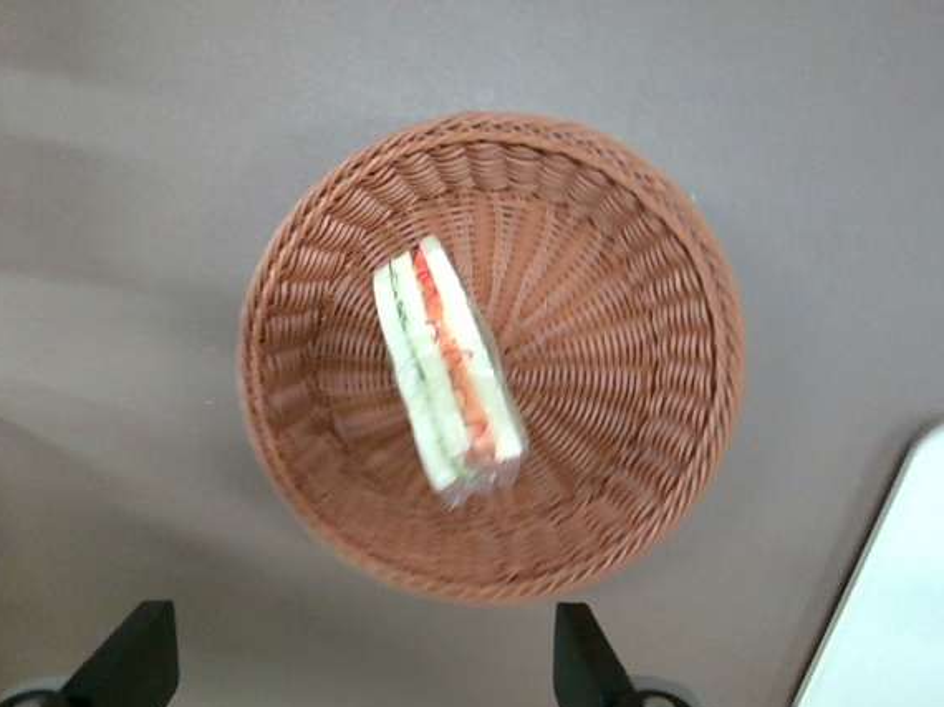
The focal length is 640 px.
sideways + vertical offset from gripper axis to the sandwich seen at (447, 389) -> right by 2.8 cm / up by 3.2 cm
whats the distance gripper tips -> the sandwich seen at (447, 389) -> roughly 17.8 cm
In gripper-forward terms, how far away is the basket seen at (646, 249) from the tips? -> roughly 22.7 cm
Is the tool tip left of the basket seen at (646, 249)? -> yes
